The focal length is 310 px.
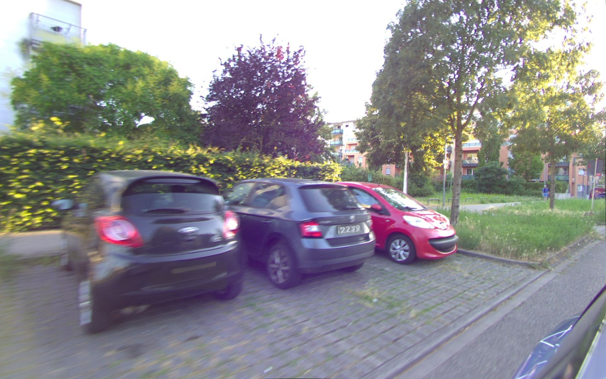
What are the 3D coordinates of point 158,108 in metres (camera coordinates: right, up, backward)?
(-4.86, 2.57, -10.85)

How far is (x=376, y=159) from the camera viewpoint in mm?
22761

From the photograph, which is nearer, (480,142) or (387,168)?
(480,142)

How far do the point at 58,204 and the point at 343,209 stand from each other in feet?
12.5

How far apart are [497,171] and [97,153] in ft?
156

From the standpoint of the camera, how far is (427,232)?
5665 mm

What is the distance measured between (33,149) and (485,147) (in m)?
57.0

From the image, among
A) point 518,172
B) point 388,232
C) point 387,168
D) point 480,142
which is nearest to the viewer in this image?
point 388,232

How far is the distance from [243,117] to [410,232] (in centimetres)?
1014

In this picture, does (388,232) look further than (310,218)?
Yes

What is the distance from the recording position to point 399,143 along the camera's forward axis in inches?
801

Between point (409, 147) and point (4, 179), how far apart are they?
1964 centimetres

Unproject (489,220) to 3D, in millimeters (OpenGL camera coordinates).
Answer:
(6115, -1072, -10083)

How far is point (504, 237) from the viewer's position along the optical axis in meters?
6.59

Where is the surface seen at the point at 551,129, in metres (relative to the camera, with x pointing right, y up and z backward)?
(12.69, 2.75, -15.73)

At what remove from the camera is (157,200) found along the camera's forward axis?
130 inches

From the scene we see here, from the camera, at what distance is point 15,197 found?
21.8 ft

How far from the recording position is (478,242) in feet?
22.6

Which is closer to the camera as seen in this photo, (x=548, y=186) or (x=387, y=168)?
(x=548, y=186)

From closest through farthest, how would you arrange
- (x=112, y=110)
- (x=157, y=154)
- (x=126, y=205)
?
(x=126, y=205), (x=157, y=154), (x=112, y=110)

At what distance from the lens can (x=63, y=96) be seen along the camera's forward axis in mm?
9759

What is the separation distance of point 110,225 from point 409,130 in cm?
870

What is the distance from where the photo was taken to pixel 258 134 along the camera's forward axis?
14.0 metres
